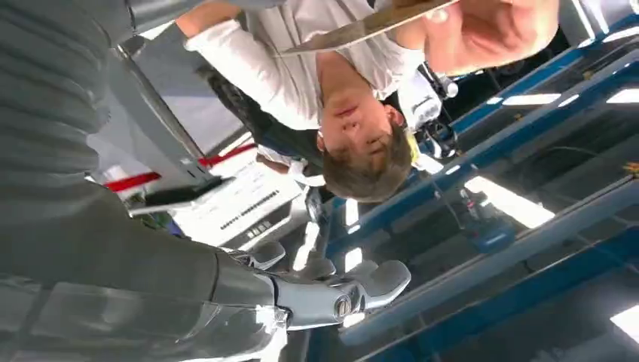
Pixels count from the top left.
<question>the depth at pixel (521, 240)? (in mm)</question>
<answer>Close to 2362 millimeters.</answer>
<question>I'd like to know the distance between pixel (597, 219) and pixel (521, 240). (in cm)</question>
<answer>Roughly 50.1 centimeters in a straight line.</answer>
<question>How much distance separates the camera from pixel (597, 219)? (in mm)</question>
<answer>2248 millimeters, roughly.</answer>
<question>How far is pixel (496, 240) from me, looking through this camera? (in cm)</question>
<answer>Close to 234.6 centimeters.</answer>
